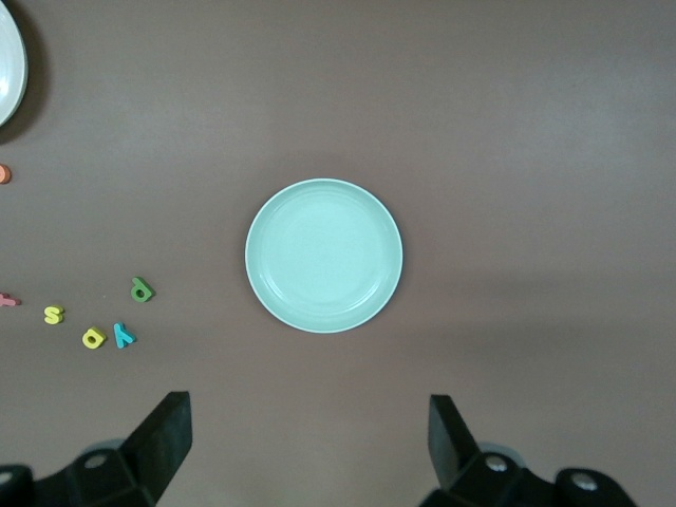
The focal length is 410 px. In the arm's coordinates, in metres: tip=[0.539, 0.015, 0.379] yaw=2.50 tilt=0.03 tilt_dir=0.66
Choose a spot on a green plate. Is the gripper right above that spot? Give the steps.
Green plate: pixel (324, 252)
Where the gripper would land: (331, 260)
Gap right in the picture: about -0.009 m
Gap up in the picture: about 0.011 m
Picture right, in the arm's axes = (cos(yaw), sin(yaw)) = (cos(2.50), sin(2.50)) = (-0.801, 0.598)
Picture up, in the arm's axes = (-sin(yaw), cos(yaw)) = (-0.598, -0.801)
Move = gap right * picture right + gap up * picture up = -0.009 * (-0.801, 0.598) + 0.011 * (-0.598, -0.801) = (0.001, -0.014) m
Goal = tip + move = (0.539, 0.015) + (0.001, -0.014) = (0.540, 0.001) m
Distance to move = sqrt(0.001^2 + (-0.014)^2) = 0.014 m
Lined up (within 0.02 m)? 0.014 < 0.02, so yes
